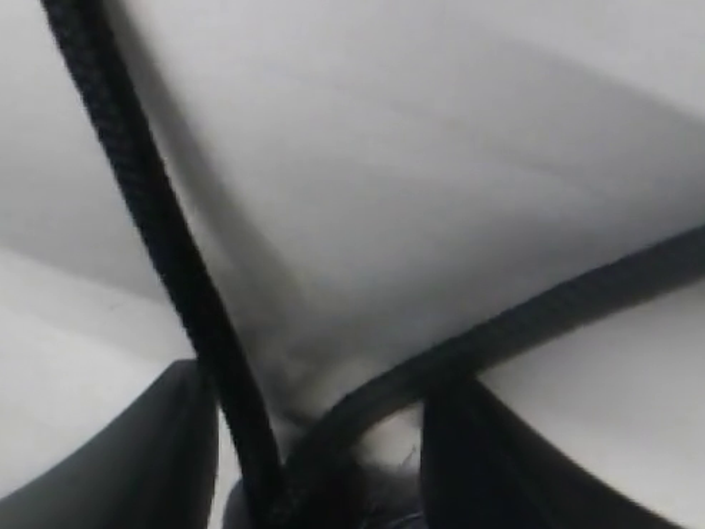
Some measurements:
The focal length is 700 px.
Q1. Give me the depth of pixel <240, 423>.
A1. 12 centimeters from the camera.

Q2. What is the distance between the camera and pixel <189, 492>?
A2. That's 10 centimeters.

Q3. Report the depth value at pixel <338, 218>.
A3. Depth: 10 centimeters.

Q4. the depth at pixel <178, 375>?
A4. Roughly 11 centimeters from the viewpoint.

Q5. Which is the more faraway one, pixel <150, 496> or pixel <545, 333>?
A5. Pixel <545, 333>, it's more distant.

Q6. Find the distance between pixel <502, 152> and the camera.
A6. Depth: 9 centimeters.

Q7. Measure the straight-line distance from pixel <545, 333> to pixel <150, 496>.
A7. 6 centimeters or so.

